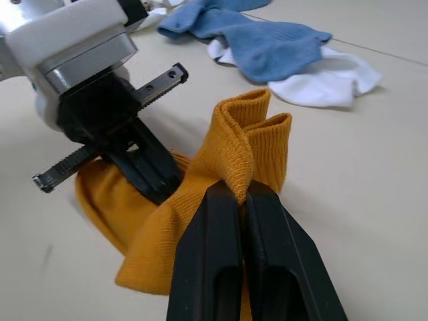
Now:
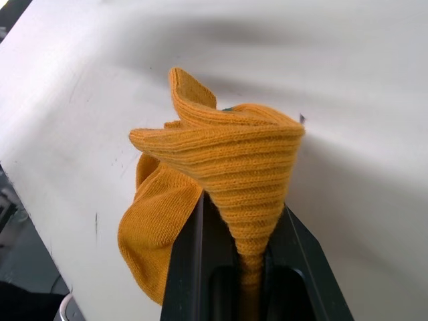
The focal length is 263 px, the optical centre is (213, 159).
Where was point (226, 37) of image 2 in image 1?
hidden
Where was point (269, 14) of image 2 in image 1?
hidden
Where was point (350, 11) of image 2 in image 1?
[335, 150]
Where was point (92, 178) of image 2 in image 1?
[58, 209]
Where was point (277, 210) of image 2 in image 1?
on the gripper
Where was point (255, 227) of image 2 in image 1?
moved
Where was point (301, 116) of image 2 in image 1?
hidden
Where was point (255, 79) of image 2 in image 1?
hidden
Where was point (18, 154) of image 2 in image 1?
out of view
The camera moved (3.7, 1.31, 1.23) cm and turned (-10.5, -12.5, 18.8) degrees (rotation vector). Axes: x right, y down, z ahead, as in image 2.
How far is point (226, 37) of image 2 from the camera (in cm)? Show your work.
In image 1: hidden, so can't triangulate
Depth by eye ≈ 19.8 cm
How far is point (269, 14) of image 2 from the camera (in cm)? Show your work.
In image 1: hidden, so can't triangulate
Depth by eye ≈ 18.6 cm
